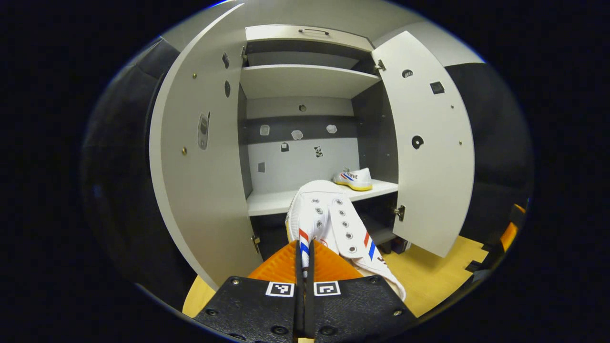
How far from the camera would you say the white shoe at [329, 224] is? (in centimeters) 15.4
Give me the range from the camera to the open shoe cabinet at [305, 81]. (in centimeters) 46.4
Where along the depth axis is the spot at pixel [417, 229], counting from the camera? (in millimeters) 333
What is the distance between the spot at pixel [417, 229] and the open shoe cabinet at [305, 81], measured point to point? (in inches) 26.8
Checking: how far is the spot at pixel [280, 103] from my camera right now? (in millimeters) 591
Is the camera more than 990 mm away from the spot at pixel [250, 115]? no
